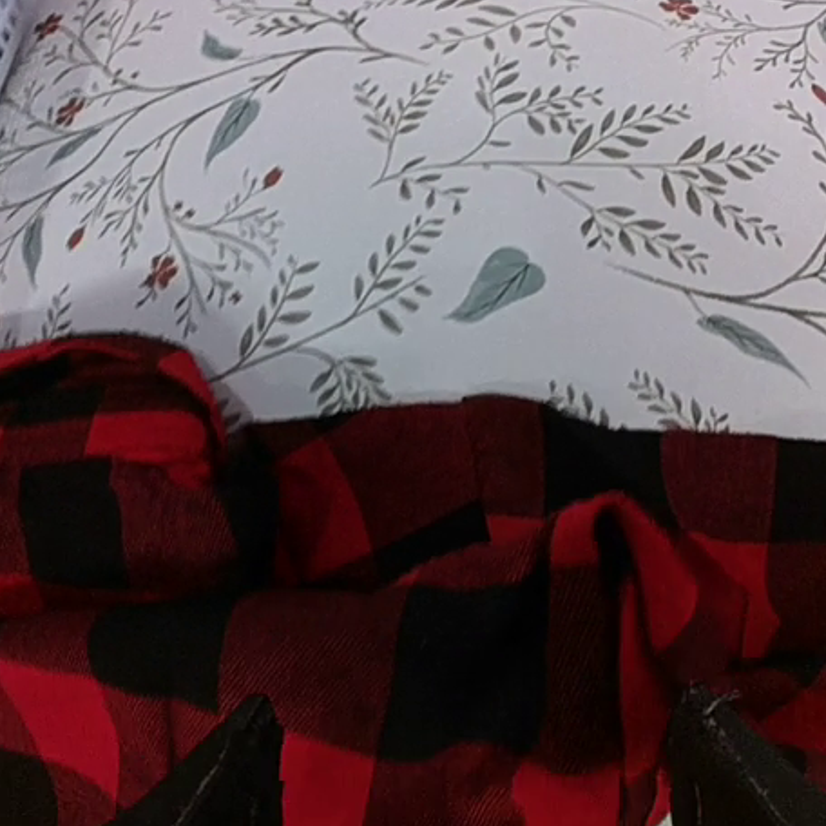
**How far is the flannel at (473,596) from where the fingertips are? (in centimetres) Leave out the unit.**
3.8

